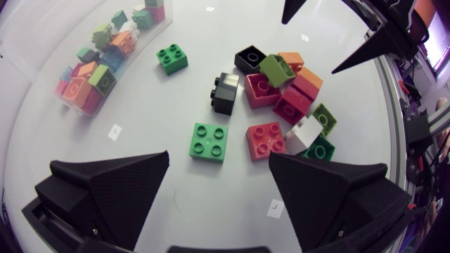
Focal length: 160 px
Operator: Given a 2cm finger opening, is the green brick at (208, 143) narrow enough?
Robot: No
Operator: Relative to where the orange brick at (124, 41) is in the frame, is the green brick at (208, 143) up or down?
Robot: Down
Operator: The orange brick at (124, 41) is the target. Which way does the green brick at (208, 143) have to move in the image to reach it, right or left?
Robot: Left
